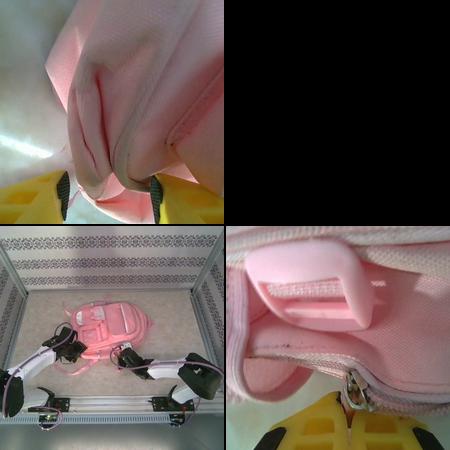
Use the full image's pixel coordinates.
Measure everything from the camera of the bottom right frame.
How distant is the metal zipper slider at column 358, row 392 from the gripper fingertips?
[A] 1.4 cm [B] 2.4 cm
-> B
